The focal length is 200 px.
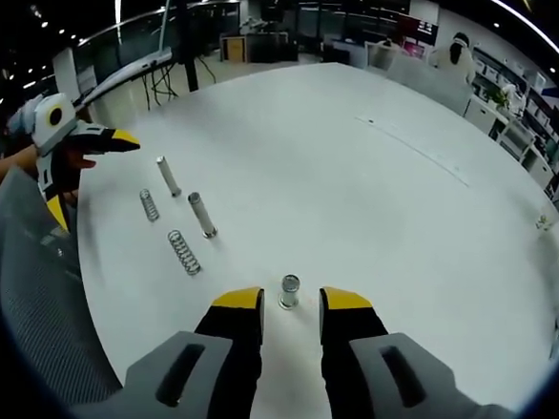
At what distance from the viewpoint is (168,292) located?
166mm

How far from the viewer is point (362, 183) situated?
257 mm

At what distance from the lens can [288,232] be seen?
0.691ft

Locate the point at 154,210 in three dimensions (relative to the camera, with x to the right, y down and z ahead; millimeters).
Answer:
(-160, 3, 222)

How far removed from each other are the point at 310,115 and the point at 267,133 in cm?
11.5

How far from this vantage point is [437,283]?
6.37 inches

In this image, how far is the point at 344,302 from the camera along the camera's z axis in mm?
86

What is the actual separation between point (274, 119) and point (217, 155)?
14.7cm

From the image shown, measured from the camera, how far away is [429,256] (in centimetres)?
18.4

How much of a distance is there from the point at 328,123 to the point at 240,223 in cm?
27.3

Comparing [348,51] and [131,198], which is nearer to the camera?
[131,198]

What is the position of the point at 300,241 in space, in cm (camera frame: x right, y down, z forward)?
(2.2, 3.3, 20.4)

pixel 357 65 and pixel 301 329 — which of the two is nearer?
pixel 301 329

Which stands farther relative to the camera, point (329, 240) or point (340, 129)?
point (340, 129)

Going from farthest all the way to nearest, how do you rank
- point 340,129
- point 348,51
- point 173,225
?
point 348,51 > point 340,129 > point 173,225

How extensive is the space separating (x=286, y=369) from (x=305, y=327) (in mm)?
42

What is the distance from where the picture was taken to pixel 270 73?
0.62 m

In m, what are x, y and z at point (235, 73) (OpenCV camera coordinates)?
(-0.859, -2.551, 3.145)

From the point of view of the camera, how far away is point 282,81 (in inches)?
21.75

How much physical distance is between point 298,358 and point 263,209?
0.16 m

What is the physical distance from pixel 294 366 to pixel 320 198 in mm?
186

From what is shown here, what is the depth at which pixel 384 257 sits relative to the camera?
0.19m

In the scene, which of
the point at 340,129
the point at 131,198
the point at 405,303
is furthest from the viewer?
the point at 340,129
